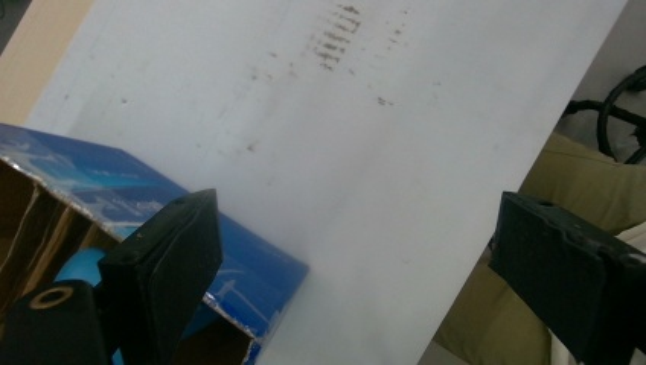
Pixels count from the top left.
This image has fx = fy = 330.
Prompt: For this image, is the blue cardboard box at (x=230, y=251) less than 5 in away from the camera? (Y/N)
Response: N

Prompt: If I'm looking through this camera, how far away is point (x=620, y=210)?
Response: 16.4 in

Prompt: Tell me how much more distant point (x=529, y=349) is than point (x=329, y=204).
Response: 2.9 in

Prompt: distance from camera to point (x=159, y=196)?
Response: 11.0 in

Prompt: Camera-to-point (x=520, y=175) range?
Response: 12.9 in

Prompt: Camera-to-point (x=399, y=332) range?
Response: 13.0 in

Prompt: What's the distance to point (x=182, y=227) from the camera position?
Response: 3.0 in

